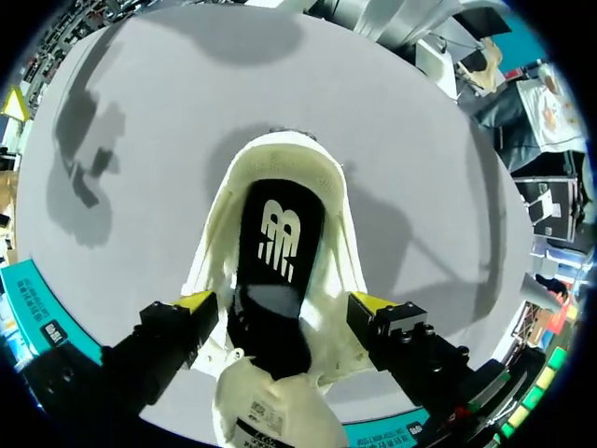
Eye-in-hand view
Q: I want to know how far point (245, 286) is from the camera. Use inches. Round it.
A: 6 inches.
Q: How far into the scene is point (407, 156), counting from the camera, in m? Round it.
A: 0.19 metres.
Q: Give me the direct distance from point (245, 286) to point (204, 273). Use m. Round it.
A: 0.05 metres.
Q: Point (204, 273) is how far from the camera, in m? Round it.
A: 0.10 metres.
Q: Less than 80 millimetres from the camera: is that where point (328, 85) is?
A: No.
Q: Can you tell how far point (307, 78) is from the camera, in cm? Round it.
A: 17 centimetres.
